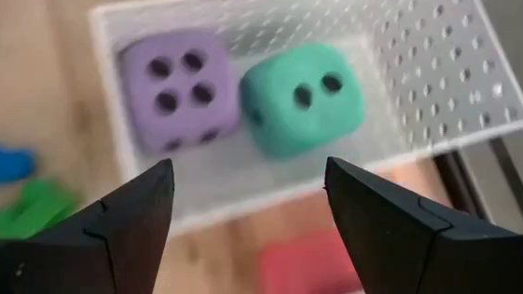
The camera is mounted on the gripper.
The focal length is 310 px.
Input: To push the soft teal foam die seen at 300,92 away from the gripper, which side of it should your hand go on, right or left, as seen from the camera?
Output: left
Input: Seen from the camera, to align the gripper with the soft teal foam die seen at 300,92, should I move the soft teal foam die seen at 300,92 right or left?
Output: left
